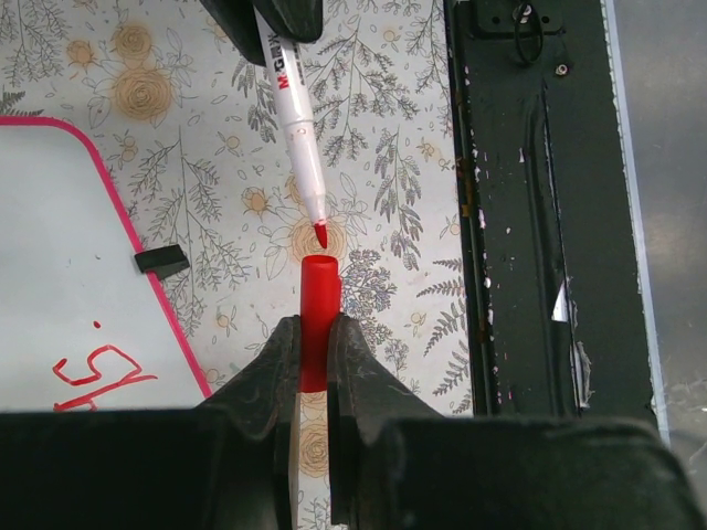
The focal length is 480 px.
**Question:** Give the depth of point (355, 88) relative to the camera.
1: 20.2 centimeters
2: 6.1 centimeters
3: 11.1 centimeters
4: 36.6 centimeters
**Answer:** 4: 36.6 centimeters

**Question:** point (75, 319) further from lens than point (336, 25)
1: No
2: Yes
**Answer:** 1: No

**Question:** Depth to point (188, 186), please.
1: 34.3 centimeters
2: 17.4 centimeters
**Answer:** 1: 34.3 centimeters

